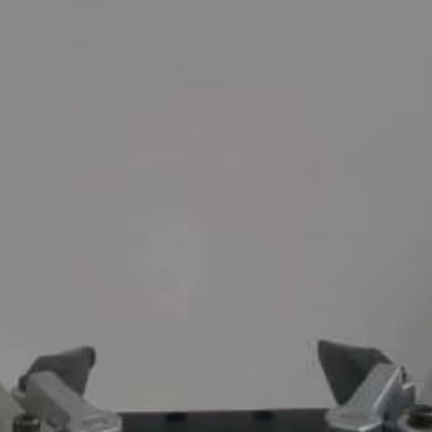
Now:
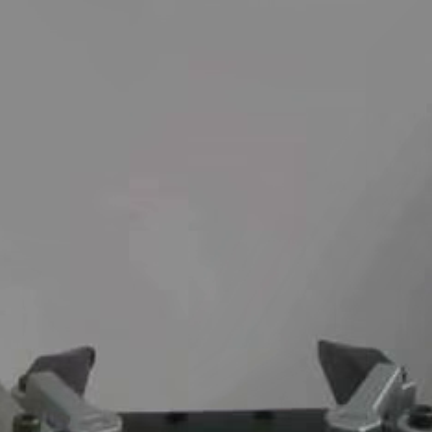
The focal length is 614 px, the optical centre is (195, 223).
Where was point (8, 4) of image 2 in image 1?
[42, 76]
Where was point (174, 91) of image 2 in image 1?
[208, 157]
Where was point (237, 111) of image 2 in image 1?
[273, 176]
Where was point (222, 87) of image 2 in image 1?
[257, 152]
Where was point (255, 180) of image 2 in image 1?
[293, 245]
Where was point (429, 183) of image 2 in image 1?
out of view
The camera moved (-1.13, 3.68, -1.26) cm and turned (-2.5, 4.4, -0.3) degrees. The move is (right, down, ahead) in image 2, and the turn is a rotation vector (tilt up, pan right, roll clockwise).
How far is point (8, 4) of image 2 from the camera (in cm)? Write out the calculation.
Same point in image 1: (42, 76)
Lens distortion: small
With the camera's turn undone = (42, 76) rotated by (2.5, -4.4, 0.3) degrees = (-10, 43)
Shift in y = 43 − 4 = 39 px
Pixels from centre = 43 − 223 = -180 px
Depth = (focal length × move down − pixels from centre × move ahead) ÷ shift = (614 × 3.68 − (-180) × (-1.26)) ÷ 39 = (2259.52 − 226.8) ÷ 39 = 2032.72 ÷ 39 = 52.1 cm
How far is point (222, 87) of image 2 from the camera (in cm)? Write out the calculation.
Same point in image 1: (257, 152)
Lens distortion: small
With the camera's turn undone = (257, 152) rotated by (2.5, -4.4, 0.3) degrees = (210, 125)
Shift in y = 125 − 87 = 38 px
Pixels from centre = 125 − 223 = -98 px
Depth = (focal length × move down − pixels from centre × move ahead) ÷ shift = (614 × 3.68 − (-98) × (-1.26)) ÷ 38 = (2259.52 − 123.48) ÷ 38 = 2136.04 ÷ 38 = 56.2 cm
